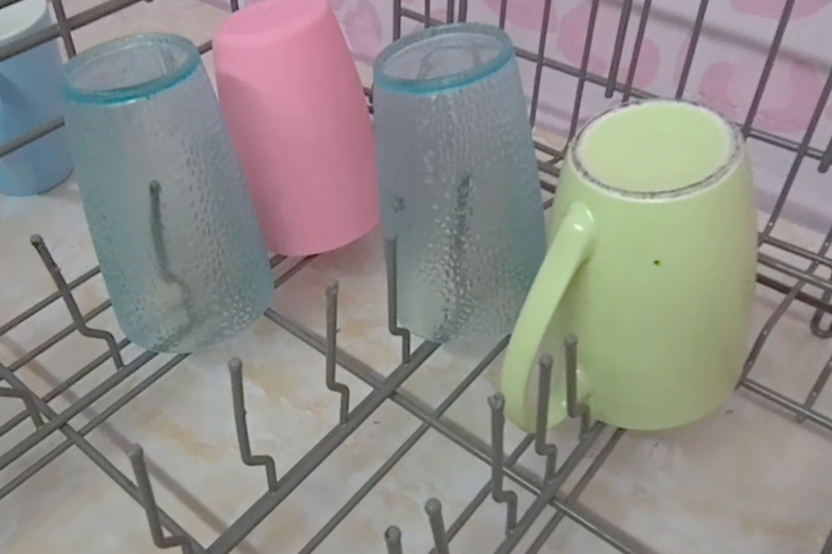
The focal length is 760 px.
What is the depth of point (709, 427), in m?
0.379
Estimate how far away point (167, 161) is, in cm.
32.4
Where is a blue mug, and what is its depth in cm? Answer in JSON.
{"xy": [0, 103], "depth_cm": 44.8}
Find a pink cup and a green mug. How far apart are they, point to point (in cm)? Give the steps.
Pink cup: at (287, 75), depth ≈ 35.9 cm
Green mug: at (649, 273), depth ≈ 27.7 cm
Offset in the image plane ≈ 17.0 cm
Depth offset = 35.9 − 27.7 = 8.2 cm
Total distance = √(offset in the image plane² + depth offset²) = √(17.0² + 8.2²) = 18.9 cm
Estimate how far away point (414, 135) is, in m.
0.317
